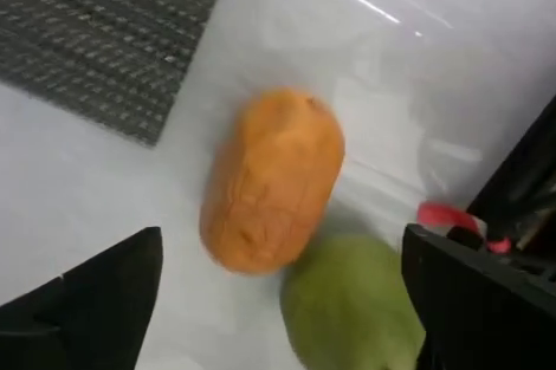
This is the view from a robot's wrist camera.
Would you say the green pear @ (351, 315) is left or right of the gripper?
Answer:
For the green pear @ (351, 315), it's right.
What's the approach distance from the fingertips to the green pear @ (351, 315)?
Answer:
40 mm along the approach axis.
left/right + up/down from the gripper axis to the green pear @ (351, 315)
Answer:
Shift 32 mm right and 58 mm down.
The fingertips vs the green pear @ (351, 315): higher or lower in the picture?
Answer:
The fingertips are higher in the picture.
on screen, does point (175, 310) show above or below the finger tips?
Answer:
Point (175, 310) appears below the finger tips in the picture.
